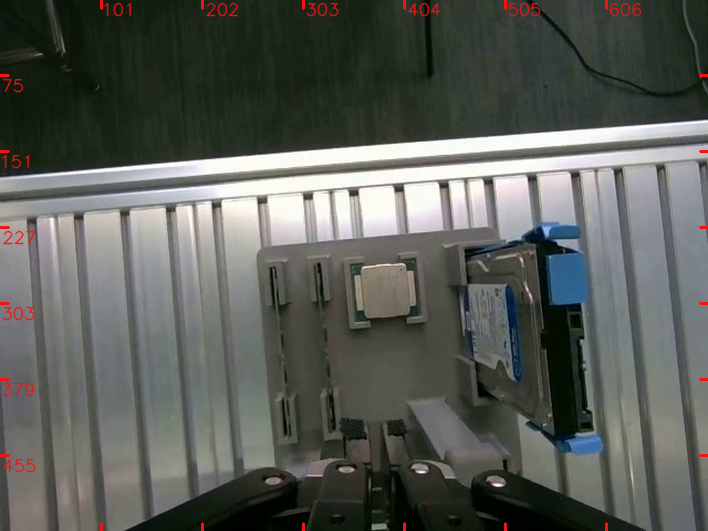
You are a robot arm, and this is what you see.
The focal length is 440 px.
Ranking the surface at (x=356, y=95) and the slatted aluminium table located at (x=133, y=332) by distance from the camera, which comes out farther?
The surface at (x=356, y=95).
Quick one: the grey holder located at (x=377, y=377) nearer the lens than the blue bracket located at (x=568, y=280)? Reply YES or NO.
NO.
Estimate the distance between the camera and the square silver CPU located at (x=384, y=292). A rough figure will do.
357 mm.
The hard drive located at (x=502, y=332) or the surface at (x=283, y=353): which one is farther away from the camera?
The surface at (x=283, y=353).
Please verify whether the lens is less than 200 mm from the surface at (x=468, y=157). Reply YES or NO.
NO.
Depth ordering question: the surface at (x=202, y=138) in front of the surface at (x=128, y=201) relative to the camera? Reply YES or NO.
NO.
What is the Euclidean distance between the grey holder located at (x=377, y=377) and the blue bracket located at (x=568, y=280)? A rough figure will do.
191 mm.
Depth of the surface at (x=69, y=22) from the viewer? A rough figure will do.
1230 mm.
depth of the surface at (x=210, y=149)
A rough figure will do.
1214 mm.
